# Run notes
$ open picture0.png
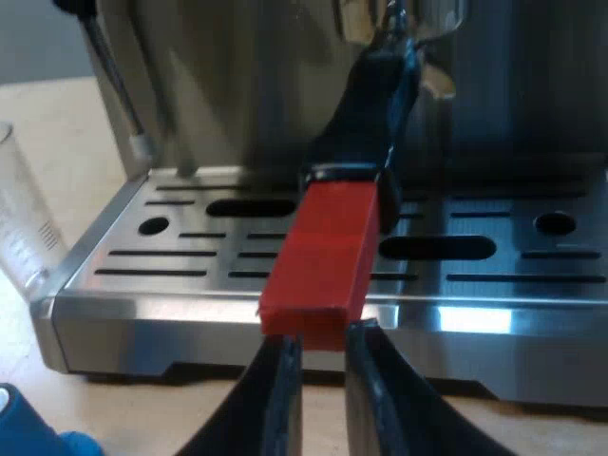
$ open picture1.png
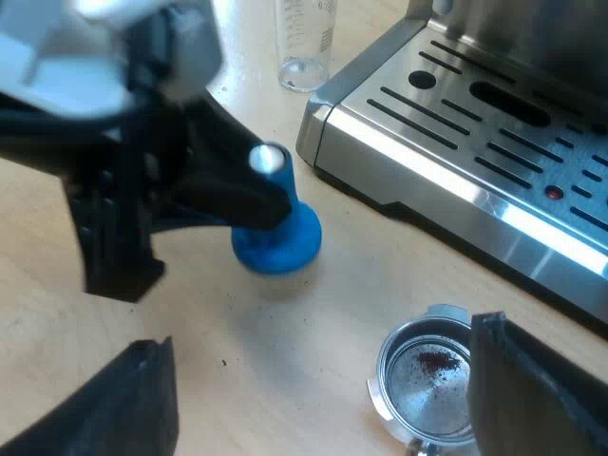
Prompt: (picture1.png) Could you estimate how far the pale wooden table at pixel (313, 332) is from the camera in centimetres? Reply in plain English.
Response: 34.4cm.

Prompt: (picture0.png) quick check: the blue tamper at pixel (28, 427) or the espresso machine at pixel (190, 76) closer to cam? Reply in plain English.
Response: The blue tamper is closer.

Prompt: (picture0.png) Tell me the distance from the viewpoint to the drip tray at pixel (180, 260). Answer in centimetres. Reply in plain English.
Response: Maybe 31.8cm.

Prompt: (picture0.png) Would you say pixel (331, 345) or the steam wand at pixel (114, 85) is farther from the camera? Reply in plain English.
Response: The steam wand at pixel (114, 85) is further away.

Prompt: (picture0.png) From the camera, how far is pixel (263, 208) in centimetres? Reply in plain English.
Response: 34.7cm or so.

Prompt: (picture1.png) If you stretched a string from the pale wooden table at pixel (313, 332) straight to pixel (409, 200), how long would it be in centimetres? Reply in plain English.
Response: I'd say 10.2cm.

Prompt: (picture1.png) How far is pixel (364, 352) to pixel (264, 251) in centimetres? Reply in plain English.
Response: Around 8.5cm, point to point.

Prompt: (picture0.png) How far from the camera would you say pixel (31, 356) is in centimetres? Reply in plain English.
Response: About 36.4cm.

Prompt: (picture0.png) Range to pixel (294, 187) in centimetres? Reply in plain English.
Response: That's 35.7cm.

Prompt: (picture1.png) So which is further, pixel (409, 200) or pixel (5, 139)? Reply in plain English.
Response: Pixel (409, 200) is the more distant one.

